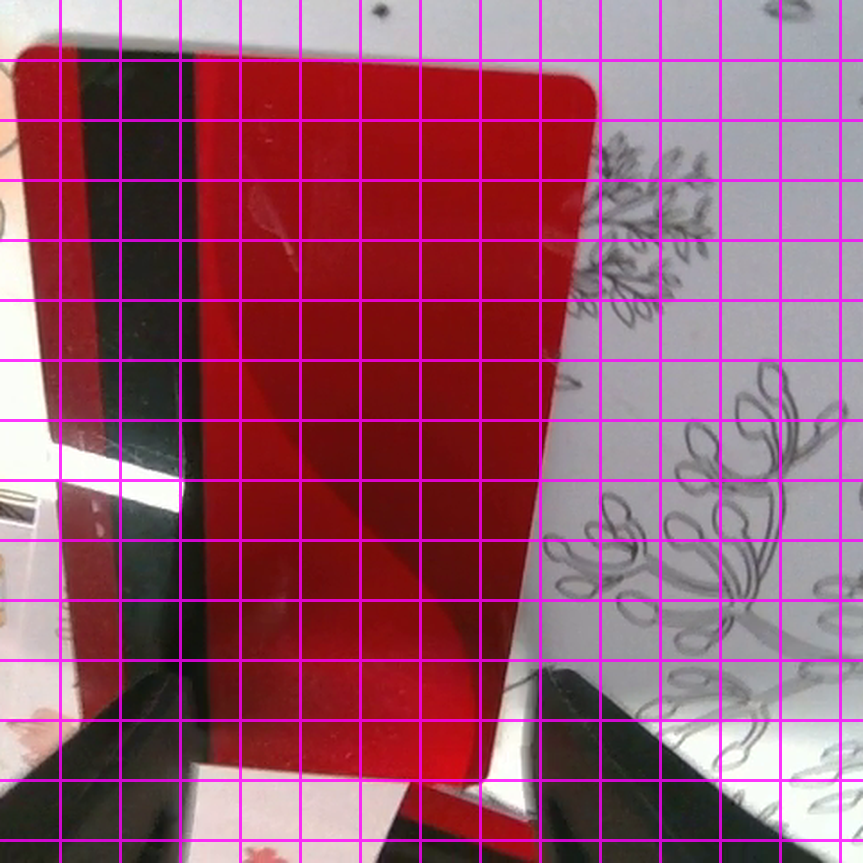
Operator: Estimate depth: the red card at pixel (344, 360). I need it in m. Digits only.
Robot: 0.081
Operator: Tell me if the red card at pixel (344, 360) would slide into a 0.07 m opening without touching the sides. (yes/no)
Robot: yes
